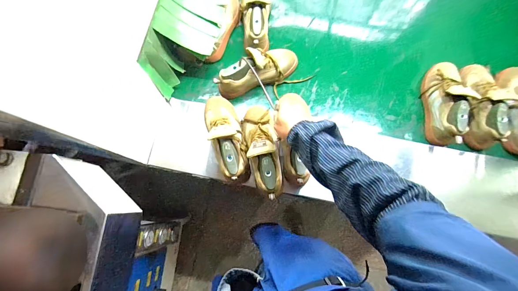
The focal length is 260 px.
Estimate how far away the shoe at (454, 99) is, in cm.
77.8
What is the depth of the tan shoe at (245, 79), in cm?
83.9
